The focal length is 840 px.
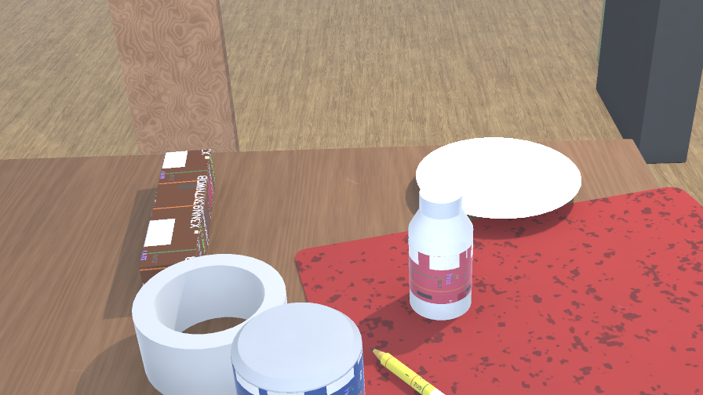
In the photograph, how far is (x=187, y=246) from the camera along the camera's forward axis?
65.2 centimetres

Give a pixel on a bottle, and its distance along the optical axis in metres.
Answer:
(440, 253), 0.583 metres

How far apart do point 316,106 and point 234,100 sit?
11.30 inches

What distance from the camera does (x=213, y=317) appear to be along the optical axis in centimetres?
63.1

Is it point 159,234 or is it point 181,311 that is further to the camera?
point 159,234

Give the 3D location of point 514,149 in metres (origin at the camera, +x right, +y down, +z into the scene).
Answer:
(0.156, -0.046, 0.806)

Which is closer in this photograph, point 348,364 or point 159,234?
point 348,364

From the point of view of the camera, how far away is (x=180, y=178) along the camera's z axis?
74.6 centimetres

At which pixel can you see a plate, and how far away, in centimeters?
(503,176), 78.0 centimeters

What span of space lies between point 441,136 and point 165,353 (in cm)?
202.2

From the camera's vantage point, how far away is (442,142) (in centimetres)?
247.2

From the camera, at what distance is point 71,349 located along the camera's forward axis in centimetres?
60.9

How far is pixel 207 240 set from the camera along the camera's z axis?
2.341 feet

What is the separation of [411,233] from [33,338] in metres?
0.29

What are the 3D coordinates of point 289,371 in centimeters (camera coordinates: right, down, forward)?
(-2.9, 8.3, 39.9)

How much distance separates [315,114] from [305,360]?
229.9 cm

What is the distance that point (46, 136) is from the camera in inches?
103.82

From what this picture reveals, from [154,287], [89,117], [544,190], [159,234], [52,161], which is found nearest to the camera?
[154,287]

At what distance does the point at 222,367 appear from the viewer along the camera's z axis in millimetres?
541

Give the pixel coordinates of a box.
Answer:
(180, 211)
